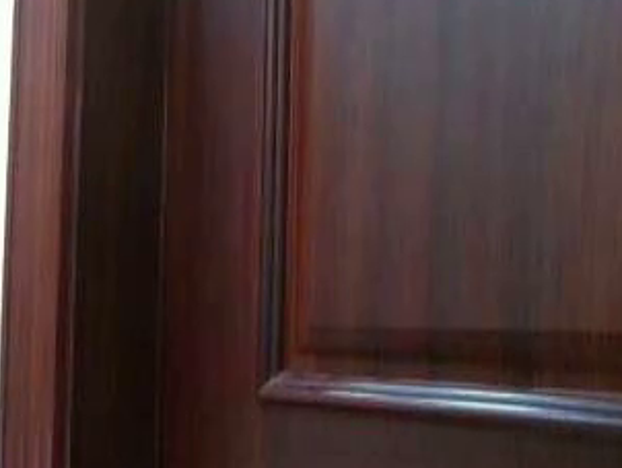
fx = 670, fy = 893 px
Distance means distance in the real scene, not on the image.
Please estimate how far the point at <482, 15> lies from the point at <363, 413>. Answer: 22.4 cm
Not the pixel distance, the real one: how far is the point at <538, 132> from the point at <472, 345>? Answer: 11.1 cm
Give an estimate of the distance between the point at <262, 386> and the point at <400, 120>. Answer: 18.8 cm
closest to cam between the point at <262, 386> and the point at <538, 132>? Answer: the point at <538, 132>
